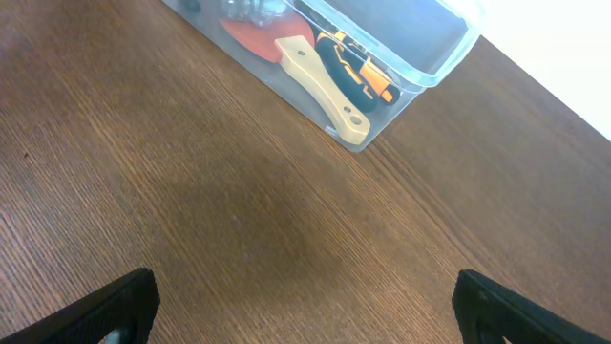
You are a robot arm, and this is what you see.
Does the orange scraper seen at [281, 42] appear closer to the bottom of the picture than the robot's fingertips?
no

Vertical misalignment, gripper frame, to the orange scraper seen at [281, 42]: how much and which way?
up by 60 mm

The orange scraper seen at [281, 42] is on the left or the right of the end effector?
left

